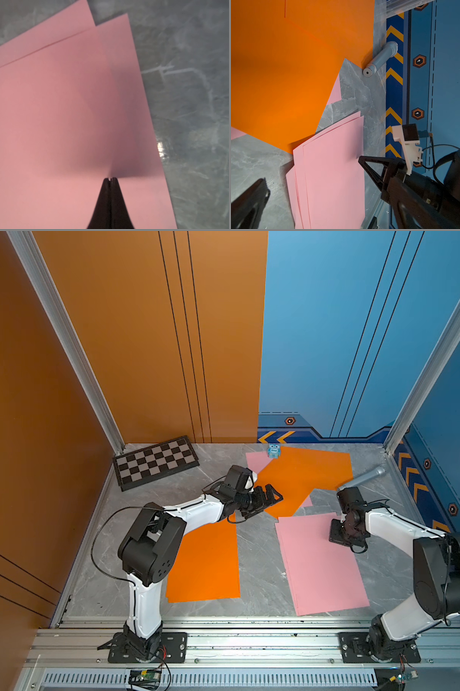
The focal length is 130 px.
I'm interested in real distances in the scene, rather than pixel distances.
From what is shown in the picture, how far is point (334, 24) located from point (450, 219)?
1.190 feet

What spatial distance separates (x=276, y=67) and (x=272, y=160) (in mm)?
104

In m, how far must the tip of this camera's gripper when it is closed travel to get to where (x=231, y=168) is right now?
0.097

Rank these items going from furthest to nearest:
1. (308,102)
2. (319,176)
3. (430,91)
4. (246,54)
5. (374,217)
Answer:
(430,91)
(374,217)
(319,176)
(308,102)
(246,54)

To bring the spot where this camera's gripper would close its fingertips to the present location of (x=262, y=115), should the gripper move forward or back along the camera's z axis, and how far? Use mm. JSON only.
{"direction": "forward", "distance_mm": 36}

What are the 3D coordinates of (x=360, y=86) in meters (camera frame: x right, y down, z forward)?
(0.037, -0.068, 0.343)

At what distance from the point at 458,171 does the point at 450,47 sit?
457mm

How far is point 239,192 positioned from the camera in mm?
116

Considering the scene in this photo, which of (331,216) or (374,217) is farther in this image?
(374,217)

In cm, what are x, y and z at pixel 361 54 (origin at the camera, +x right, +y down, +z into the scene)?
(3.9, -14.7, 33.9)

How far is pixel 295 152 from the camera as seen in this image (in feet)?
0.564

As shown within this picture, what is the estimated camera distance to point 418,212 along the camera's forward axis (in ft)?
0.253

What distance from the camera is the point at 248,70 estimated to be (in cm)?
11.7

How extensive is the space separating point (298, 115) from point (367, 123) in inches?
10.17

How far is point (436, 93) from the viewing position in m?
0.537

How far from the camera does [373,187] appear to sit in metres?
0.466

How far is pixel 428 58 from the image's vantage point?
0.534 meters

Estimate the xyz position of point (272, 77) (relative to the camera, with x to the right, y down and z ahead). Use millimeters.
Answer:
(-85, -41, 140)

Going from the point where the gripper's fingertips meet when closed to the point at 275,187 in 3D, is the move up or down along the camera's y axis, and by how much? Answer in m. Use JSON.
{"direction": "down", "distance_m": 0.035}

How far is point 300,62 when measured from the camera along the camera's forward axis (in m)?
0.172

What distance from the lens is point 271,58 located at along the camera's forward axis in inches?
5.37

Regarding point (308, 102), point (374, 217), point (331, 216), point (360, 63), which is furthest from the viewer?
point (374, 217)

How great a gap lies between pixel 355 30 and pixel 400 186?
31.4cm

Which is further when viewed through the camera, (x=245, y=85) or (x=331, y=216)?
(x=331, y=216)

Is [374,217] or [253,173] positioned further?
[374,217]

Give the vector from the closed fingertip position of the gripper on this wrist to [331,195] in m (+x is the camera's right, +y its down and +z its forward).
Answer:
(-0.017, 0.100, 0.156)
